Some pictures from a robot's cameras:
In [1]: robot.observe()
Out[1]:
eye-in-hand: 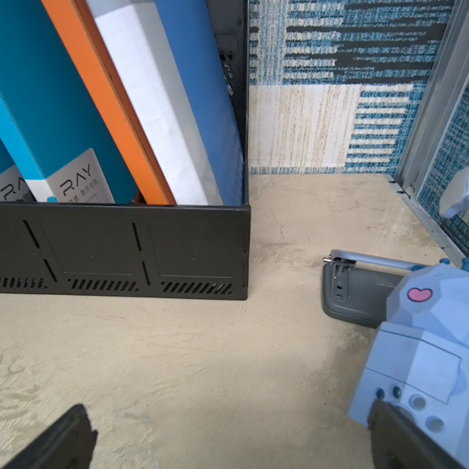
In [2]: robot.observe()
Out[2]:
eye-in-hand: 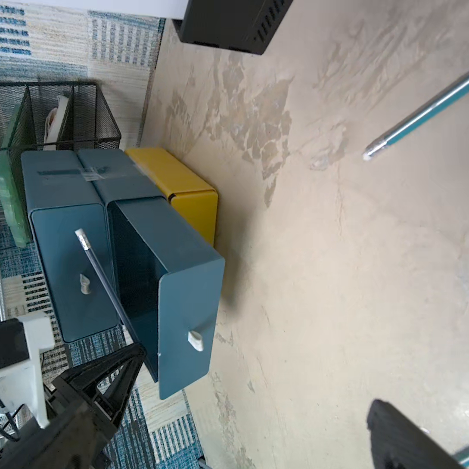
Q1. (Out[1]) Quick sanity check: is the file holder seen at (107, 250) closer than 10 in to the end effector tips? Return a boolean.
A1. True

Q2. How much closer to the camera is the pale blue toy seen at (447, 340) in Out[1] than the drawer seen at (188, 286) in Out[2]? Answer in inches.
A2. 5.3 in

